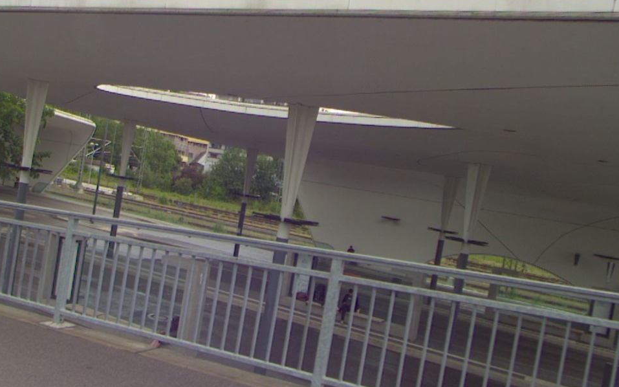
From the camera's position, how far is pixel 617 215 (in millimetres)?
40989

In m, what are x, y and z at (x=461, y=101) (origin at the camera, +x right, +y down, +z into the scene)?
(2.70, -1.60, 12.23)

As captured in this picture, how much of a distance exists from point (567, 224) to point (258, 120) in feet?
81.3

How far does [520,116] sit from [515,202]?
31821 mm

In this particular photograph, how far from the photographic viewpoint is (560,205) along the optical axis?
4203 centimetres

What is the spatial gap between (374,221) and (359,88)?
1371 inches

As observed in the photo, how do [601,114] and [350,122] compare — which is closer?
[601,114]

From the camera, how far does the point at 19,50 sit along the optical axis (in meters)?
15.3

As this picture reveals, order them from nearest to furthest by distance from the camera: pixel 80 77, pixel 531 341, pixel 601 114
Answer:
pixel 601 114, pixel 80 77, pixel 531 341

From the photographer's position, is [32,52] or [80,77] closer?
[32,52]

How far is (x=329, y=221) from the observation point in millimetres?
48429

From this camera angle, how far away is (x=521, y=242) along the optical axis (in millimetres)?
43394

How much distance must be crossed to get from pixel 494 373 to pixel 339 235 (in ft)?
87.8

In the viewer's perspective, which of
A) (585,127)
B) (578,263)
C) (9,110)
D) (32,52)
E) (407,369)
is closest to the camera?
(585,127)

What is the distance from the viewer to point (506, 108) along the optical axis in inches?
478

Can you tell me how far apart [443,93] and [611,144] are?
482 centimetres

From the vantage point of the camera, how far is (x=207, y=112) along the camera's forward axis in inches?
1029

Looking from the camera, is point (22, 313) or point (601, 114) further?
point (22, 313)

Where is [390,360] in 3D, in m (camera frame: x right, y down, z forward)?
(2.60, 5.26, 21.39)

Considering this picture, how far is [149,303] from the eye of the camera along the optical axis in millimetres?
5117

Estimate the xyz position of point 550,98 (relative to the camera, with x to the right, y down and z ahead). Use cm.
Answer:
(386, -148, 1119)

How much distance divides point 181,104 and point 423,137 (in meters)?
9.72

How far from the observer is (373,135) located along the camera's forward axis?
2413 cm
